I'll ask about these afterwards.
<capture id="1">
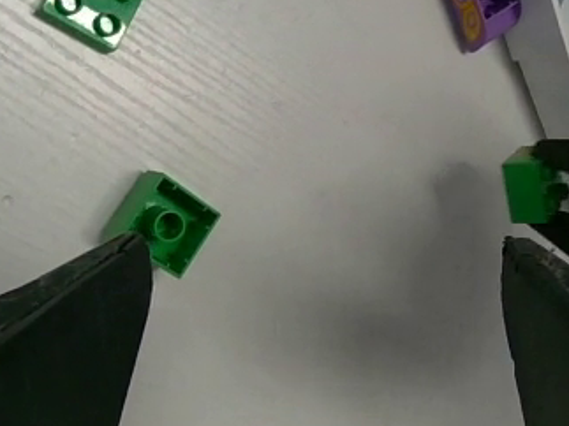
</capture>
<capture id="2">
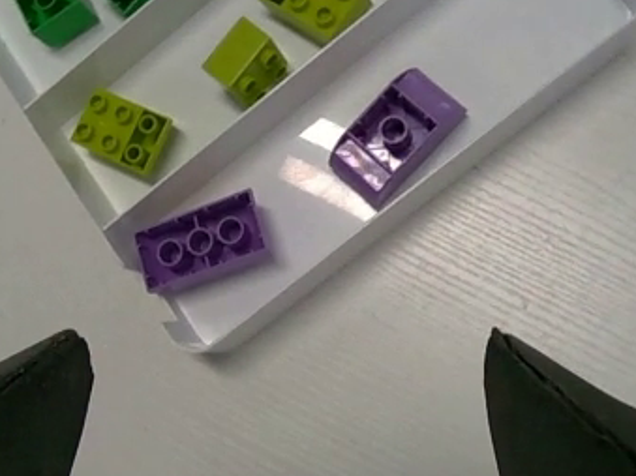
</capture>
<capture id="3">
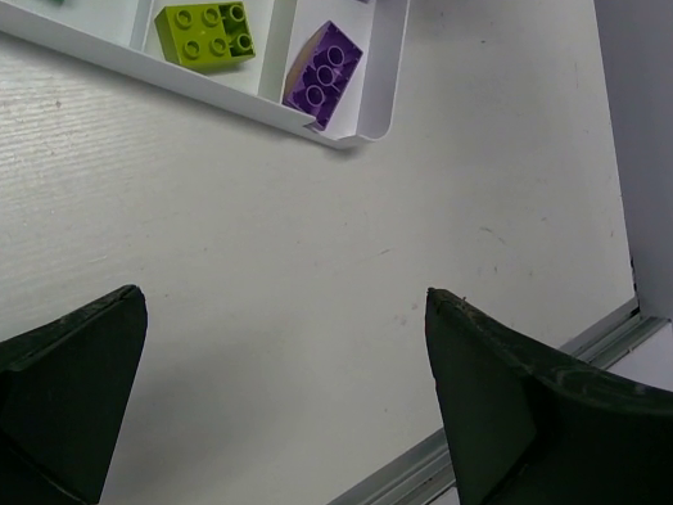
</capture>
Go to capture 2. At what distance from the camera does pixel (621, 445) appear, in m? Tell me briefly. Pixel (621, 445) has a depth from the camera of 0.088 m.
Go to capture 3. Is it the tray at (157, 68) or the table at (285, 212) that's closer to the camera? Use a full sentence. Of the tray at (157, 68) and the table at (285, 212), the camera is closer to the tray.
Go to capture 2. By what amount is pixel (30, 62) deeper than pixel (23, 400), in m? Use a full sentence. Taking pixel (23, 400) as the reference, pixel (30, 62) is farther away by 0.300 m.
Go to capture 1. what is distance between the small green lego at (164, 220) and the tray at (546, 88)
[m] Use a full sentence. The straight-line distance between the small green lego at (164, 220) and the tray at (546, 88) is 0.241 m.
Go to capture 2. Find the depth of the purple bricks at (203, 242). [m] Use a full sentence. The distance between the lens and the purple bricks at (203, 242) is 0.361 m.
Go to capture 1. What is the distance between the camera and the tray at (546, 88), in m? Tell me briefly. The tray at (546, 88) sits 0.394 m from the camera.
